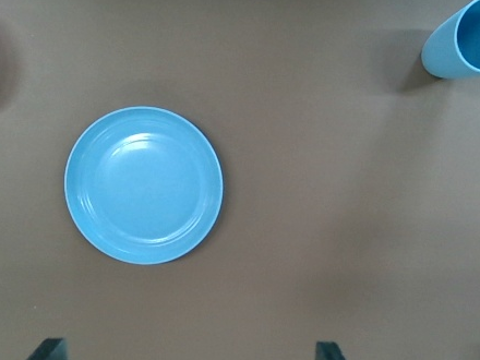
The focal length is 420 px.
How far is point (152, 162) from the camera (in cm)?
54.5
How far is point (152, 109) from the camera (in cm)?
52.6
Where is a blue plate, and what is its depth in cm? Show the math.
Location: (144, 177)
Edge pixels: (64, 185), (222, 185)
Apparent size = 222 - 64 = 158 px
Actual size ~ 20.0 cm
Distance from the camera = focal length * actual size / apparent size = 420 * 20.0 / 158 = 53.2 cm
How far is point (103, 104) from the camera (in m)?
0.54
